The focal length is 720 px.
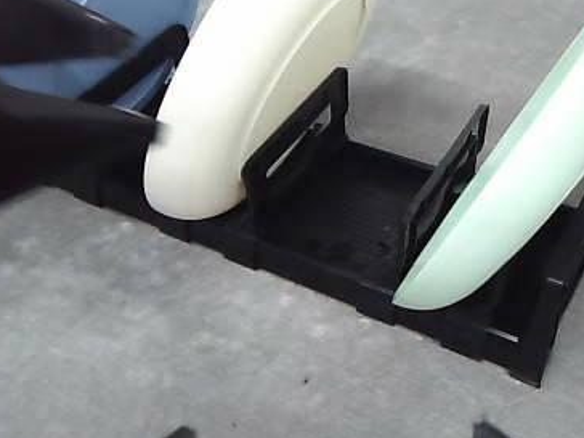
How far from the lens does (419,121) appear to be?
52.3cm

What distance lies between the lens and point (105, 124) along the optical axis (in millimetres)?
296

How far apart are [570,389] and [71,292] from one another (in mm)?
286

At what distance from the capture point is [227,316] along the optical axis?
0.411m

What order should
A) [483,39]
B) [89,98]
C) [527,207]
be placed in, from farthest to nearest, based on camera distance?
[483,39]
[89,98]
[527,207]

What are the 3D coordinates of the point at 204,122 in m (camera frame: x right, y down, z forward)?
(-0.039, -0.043, 0.335)

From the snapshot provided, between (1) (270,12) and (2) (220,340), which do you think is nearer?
(1) (270,12)

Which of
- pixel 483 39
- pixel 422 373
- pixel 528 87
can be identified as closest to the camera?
pixel 422 373

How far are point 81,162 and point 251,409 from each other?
15.2 cm

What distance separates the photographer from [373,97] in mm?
550

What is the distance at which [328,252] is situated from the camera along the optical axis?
43.2 cm

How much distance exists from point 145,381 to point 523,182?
0.751ft

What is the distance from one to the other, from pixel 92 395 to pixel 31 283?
99 millimetres

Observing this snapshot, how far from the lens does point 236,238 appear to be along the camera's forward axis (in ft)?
1.405

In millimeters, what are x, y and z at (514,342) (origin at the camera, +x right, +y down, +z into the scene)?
(110, 61, 352)

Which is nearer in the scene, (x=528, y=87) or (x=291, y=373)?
(x=291, y=373)

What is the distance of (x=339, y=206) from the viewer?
0.460 m

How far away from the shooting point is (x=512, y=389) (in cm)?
35.6

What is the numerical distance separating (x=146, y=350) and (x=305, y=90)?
167 millimetres

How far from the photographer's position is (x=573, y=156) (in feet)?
0.843

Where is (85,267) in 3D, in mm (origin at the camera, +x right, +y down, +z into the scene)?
(-126, 30, 453)

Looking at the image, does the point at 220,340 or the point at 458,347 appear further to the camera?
the point at 220,340

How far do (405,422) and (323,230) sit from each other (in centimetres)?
13.9
